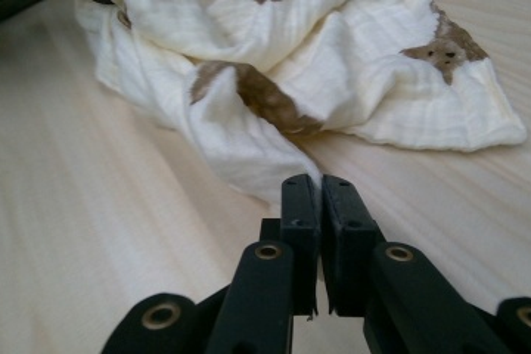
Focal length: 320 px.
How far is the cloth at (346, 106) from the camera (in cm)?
16.6
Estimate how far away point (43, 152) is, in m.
0.201
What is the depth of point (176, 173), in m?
0.175
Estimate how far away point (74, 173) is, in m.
0.188
